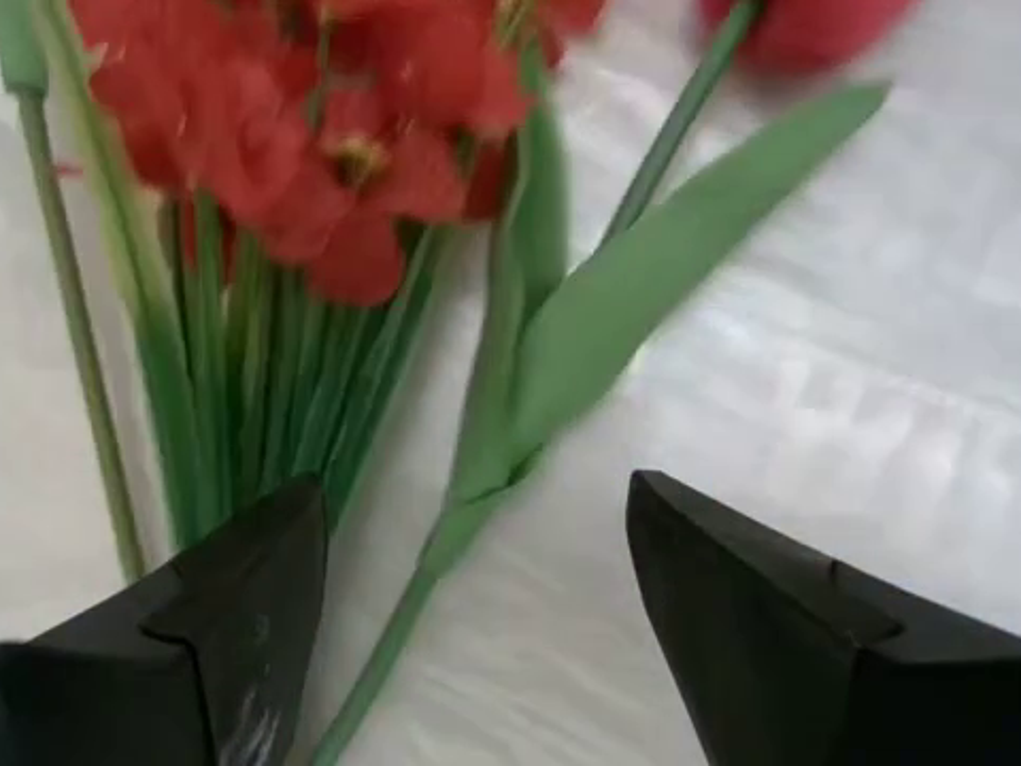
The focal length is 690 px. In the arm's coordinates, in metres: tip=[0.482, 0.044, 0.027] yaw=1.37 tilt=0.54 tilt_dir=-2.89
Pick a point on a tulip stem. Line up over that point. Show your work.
Tulip stem: at (494, 460)
Spot straight below the gripper: (502, 498)
Gap right in the image ≈ -0.001 m
Gap up in the image ≈ 0.007 m
Image right, in the arm's axes = (cos(yaw), sin(yaw)) = (cos(1.37), sin(1.37)) = (0.199, 0.980)
Image up, in the arm's axes = (-sin(yaw), cos(yaw)) = (-0.980, 0.199)
Move = gap right × image right + gap up × image up = -0.001 × (0.199, 0.980) + 0.007 × (-0.980, 0.199) = (-0.007, 0.000) m
New position = tip + move = (0.482, 0.044) + (-0.007, 0.000) = (0.475, 0.044) m
Distance to move = √((-0.007)² + 0.000²) = 0.007 m
Lined up already (within 0.02 m)? 0.007 < 0.02, so yes
